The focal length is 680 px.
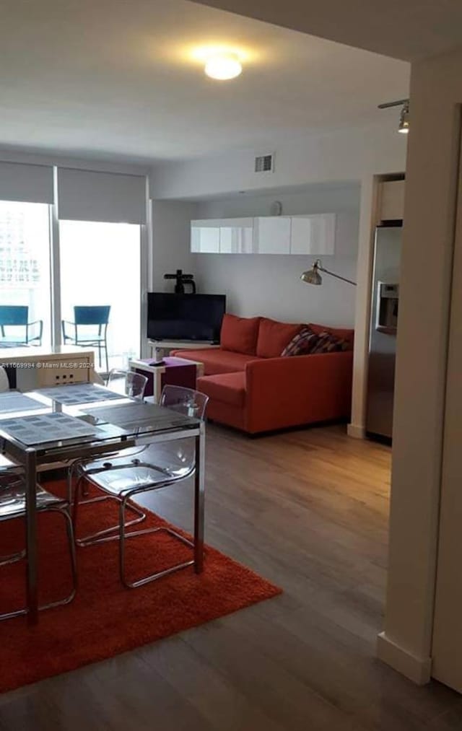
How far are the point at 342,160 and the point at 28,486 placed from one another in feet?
13.6

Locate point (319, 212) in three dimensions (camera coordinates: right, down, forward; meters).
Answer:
(0.89, -1.55, 6.85)

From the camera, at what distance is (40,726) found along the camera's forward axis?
7.23ft

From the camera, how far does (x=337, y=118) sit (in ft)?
17.3

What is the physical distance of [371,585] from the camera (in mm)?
3197

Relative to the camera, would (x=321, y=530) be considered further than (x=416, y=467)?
Yes

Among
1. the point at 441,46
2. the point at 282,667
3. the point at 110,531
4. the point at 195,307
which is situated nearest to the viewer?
the point at 441,46

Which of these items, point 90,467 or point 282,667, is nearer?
point 282,667

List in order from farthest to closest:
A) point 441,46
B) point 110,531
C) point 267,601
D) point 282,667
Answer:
1. point 110,531
2. point 267,601
3. point 282,667
4. point 441,46

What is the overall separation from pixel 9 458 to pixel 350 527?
1913 mm

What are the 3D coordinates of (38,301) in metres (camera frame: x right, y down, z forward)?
(-2.19, -0.73, 7.73)

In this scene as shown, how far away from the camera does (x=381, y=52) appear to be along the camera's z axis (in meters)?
2.25

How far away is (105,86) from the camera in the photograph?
4430 mm

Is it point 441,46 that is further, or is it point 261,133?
point 261,133

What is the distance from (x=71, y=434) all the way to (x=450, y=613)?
1636mm

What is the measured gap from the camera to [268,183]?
6562 mm

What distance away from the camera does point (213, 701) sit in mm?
2344

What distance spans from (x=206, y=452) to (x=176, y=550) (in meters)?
1.86

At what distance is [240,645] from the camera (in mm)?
2684

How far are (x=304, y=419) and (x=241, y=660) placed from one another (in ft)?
11.7

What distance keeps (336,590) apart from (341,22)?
2.36 meters

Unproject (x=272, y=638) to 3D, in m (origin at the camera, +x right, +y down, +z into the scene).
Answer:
(0.17, 1.10, 2.74)

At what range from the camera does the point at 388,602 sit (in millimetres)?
2555
